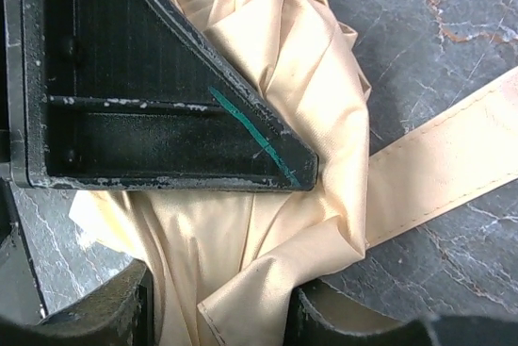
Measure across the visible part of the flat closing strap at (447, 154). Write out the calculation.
Actual size: about 3.0 cm
Edges: (428, 122), (473, 198)
Size in pixels = sqrt((473 - 428)^2 + (198 - 122)^2) = 88 px
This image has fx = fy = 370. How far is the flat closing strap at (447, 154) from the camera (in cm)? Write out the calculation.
Distance from the camera = focal length * actual size / size in pixels = 370 * 3.0 / 88 = 12.6 cm
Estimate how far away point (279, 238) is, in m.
0.11
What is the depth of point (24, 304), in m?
0.29
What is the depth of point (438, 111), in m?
0.13
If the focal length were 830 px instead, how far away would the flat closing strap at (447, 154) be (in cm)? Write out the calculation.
Distance from the camera = focal length * actual size / size in pixels = 830 * 3.0 / 88 = 28.3 cm
